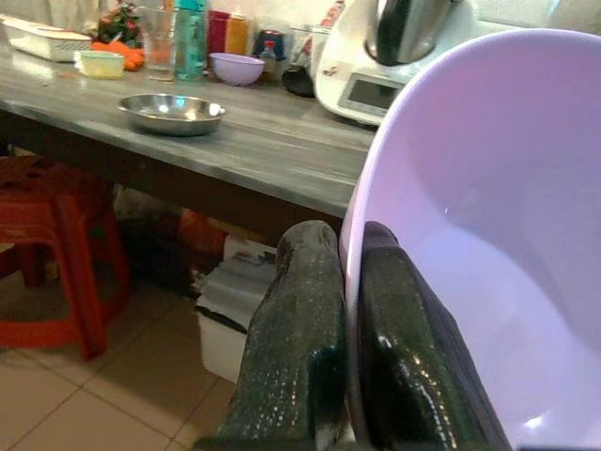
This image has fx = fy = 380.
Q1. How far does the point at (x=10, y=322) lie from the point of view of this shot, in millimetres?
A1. 898 millimetres

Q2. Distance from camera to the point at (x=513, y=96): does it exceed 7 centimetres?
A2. yes

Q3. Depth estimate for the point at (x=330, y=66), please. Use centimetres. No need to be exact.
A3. 82 centimetres

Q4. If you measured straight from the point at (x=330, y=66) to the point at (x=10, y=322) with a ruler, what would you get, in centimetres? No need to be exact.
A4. 95 centimetres

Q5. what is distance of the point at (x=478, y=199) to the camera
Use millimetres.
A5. 132 millimetres

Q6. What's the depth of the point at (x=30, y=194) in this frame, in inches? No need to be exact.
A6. 34 inches

